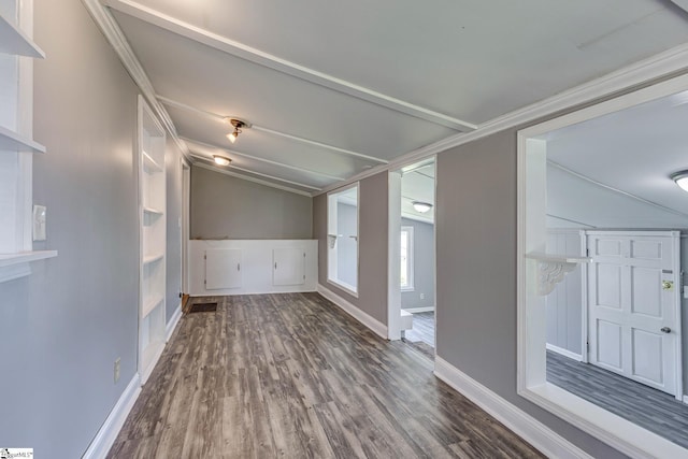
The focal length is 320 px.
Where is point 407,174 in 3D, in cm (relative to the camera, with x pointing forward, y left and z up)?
(399, -80, 69)

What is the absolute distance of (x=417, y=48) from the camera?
1.50 meters

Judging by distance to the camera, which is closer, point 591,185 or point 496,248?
point 496,248

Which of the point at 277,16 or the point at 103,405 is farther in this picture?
the point at 103,405

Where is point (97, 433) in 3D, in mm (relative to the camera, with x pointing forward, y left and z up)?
(1693, 1317, -1090)

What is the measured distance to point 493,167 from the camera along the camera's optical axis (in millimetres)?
2211

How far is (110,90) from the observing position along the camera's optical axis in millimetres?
1855

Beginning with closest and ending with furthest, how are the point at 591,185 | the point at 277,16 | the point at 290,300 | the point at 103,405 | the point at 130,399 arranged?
the point at 277,16 < the point at 103,405 < the point at 130,399 < the point at 591,185 < the point at 290,300

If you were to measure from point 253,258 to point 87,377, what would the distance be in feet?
15.1

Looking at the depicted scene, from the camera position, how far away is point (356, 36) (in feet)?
4.81

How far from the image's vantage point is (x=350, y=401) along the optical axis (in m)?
2.34

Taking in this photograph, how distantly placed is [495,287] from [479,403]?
861 mm

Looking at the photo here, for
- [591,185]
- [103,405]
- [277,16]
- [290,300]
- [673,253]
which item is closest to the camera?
[277,16]

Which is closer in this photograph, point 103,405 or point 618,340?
point 103,405

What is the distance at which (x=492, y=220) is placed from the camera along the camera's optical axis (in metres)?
2.22

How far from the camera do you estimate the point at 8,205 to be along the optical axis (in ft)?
3.24

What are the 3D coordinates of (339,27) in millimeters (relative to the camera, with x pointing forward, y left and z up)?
(1429, 22, 910)

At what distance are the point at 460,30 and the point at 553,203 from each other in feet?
10.6

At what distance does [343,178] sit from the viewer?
15.8 feet

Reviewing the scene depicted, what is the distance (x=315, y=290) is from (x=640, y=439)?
5.38m

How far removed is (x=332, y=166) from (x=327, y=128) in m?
1.34

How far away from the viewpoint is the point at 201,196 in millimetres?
6148

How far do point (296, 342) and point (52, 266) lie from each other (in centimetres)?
264
